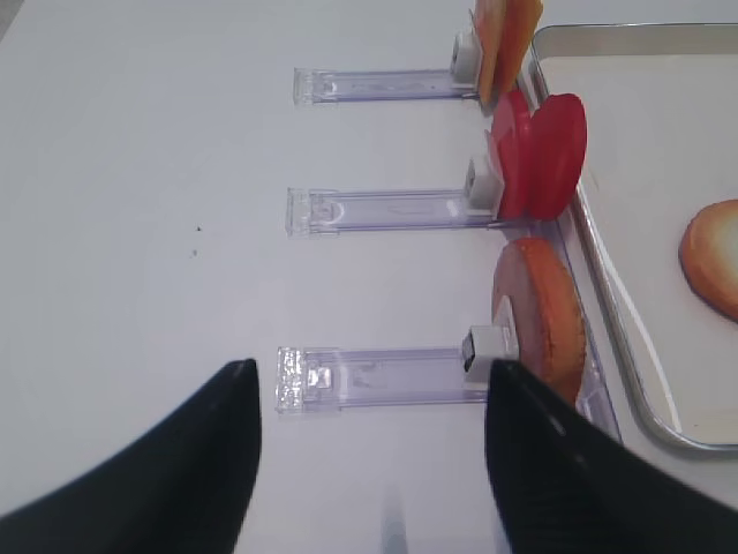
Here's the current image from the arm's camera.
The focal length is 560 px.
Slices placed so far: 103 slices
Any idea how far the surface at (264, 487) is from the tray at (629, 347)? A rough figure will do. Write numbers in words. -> twenty-two centimetres
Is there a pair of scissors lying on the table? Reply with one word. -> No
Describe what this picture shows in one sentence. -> Two dark gripper fingers are above a white surface with clear plastic rails holding upright slices that look like toy food, beside a metal-rimmed tray with a round bun-like item in it.
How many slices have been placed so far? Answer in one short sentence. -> So far, 103 slices have been placed.
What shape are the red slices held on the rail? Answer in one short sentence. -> The red slices are round and flat, like discs.
